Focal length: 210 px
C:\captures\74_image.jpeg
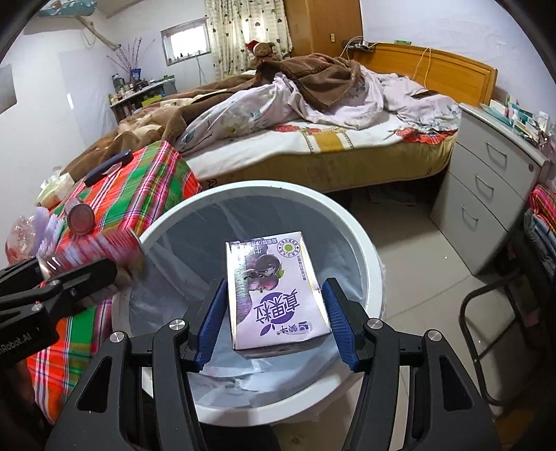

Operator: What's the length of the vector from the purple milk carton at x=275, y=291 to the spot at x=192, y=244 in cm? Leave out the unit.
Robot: 17.7
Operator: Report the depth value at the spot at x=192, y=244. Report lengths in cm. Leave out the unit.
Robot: 25.4
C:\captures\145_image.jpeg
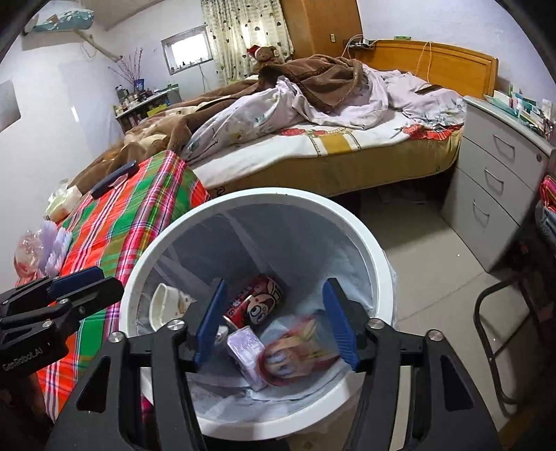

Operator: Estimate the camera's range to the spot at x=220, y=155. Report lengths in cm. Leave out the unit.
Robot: 63.2
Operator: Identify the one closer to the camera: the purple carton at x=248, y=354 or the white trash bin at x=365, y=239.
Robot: white trash bin
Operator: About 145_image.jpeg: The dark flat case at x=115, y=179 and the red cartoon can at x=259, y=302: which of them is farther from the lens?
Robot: dark flat case
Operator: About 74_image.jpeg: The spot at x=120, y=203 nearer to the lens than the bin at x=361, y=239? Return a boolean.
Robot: False
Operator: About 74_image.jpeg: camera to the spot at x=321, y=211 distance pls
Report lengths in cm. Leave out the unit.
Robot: 20.8
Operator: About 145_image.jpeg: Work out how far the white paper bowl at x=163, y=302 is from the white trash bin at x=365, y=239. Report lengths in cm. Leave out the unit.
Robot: 20.2
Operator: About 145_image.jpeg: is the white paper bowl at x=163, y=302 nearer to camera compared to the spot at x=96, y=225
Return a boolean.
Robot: True
